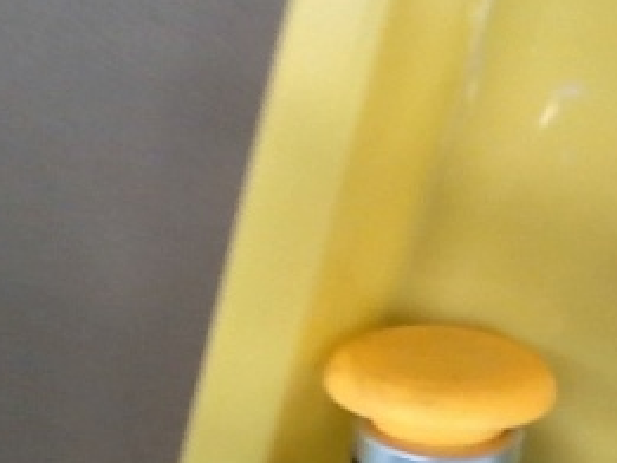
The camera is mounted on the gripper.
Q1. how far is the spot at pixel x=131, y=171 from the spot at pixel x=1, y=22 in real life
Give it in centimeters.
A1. 3.5 centimeters.

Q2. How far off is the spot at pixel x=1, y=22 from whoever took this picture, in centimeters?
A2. 18.2 centimeters.

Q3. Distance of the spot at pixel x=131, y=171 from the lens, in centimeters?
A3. 18.1 centimeters.

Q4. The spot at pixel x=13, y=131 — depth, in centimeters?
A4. 18.6 centimeters.

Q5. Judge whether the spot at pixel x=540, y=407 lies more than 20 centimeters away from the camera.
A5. Nope.

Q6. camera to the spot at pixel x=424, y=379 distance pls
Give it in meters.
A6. 0.147 meters.

